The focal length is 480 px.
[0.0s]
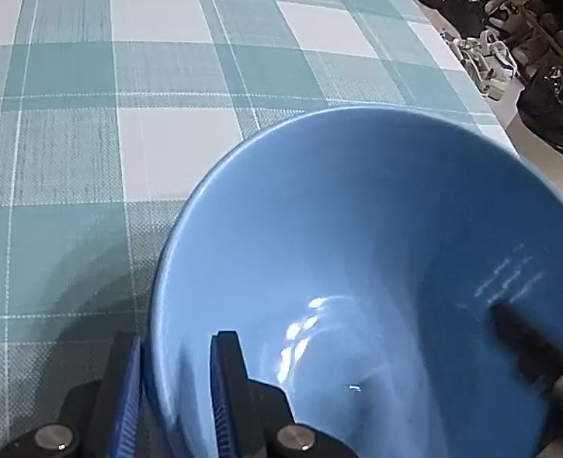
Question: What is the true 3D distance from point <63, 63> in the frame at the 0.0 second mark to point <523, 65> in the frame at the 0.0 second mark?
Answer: 66.1 inches.

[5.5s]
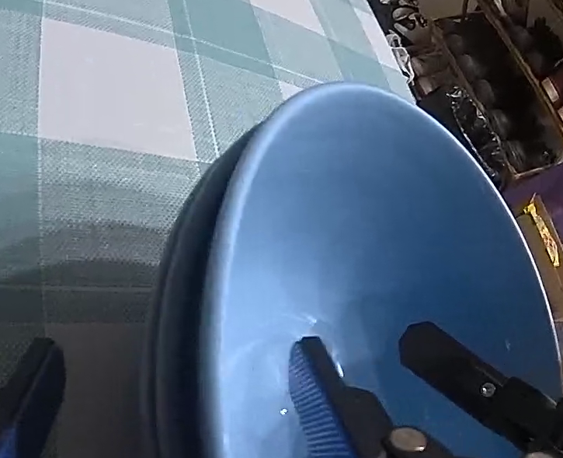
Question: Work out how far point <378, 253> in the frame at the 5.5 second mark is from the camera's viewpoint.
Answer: 7.1 inches.

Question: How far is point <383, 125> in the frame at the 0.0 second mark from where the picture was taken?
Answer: 7.1 inches.

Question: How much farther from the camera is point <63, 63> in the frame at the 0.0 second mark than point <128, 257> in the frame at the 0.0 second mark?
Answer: 2.4 inches.

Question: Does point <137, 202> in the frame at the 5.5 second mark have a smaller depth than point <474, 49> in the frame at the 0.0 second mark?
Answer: Yes.

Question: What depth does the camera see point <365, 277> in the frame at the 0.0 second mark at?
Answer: 8.3 inches.

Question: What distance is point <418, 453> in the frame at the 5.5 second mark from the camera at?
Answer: 3.2 inches.

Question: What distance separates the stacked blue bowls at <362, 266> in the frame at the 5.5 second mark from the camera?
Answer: 7.2 inches.

